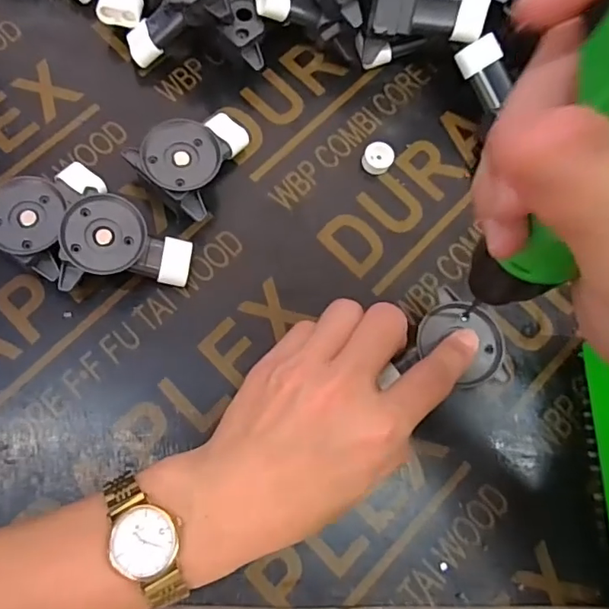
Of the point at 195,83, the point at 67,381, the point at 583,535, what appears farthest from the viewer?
the point at 195,83

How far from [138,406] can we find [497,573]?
0.665 ft

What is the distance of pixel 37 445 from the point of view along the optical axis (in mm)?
243

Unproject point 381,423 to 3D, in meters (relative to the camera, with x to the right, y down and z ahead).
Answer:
(0.030, 0.049, 0.216)

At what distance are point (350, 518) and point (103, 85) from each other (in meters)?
0.291

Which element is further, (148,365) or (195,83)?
(195,83)

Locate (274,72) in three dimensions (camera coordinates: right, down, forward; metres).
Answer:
(-0.021, -0.145, 0.337)

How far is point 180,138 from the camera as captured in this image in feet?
0.922

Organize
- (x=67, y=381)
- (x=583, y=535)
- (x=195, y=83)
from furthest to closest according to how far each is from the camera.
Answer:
(x=195, y=83) → (x=583, y=535) → (x=67, y=381)

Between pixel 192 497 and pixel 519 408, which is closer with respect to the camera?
pixel 192 497

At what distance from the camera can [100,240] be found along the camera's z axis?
0.843 feet

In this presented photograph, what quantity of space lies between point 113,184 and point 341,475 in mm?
207

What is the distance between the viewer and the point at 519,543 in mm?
279

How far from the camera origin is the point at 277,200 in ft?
1.021

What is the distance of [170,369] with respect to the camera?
270 millimetres

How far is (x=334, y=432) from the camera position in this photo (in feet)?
0.702

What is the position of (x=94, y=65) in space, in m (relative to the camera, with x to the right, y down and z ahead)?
(-0.132, -0.149, 0.319)

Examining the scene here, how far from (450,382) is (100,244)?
18.3 centimetres

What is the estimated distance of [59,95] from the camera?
30.5 centimetres

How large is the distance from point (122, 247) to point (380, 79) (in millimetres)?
199

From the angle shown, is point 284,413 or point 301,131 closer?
point 284,413

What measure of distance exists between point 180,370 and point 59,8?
9.73 inches

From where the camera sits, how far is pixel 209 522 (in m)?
0.204
